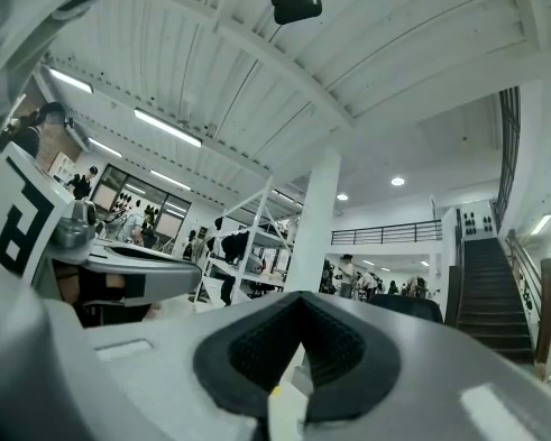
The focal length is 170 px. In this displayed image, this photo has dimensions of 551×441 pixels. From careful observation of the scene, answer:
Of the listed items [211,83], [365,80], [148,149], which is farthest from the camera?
[148,149]

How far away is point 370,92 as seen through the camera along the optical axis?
4.157 feet

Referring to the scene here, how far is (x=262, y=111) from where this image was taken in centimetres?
182.8

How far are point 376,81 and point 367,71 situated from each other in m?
0.14

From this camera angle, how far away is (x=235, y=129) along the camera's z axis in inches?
86.28

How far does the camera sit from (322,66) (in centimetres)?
117.8

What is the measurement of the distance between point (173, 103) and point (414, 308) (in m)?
3.05

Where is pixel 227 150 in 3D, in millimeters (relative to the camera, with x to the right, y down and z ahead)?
(-800, -1109, 2609)

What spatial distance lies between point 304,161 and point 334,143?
54.4 cm

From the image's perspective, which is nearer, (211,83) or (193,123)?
(211,83)

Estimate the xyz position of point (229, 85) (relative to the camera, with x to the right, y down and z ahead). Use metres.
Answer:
(-0.552, -1.461, 1.553)

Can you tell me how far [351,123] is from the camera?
1.55 m

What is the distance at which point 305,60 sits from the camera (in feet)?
3.79

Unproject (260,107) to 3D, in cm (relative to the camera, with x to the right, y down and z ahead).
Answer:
(-20.4, -132.5, 177.0)

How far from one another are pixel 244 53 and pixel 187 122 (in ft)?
4.73

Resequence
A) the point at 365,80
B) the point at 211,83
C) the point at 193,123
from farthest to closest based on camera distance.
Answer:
the point at 193,123 → the point at 211,83 → the point at 365,80

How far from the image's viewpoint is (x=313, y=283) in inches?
60.02

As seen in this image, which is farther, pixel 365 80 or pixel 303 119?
pixel 303 119

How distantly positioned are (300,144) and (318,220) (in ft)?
3.91

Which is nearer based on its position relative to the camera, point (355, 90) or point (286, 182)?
point (355, 90)

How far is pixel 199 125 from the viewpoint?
219.9 centimetres

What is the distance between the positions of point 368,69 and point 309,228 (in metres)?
1.65

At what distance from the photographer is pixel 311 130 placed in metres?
1.94
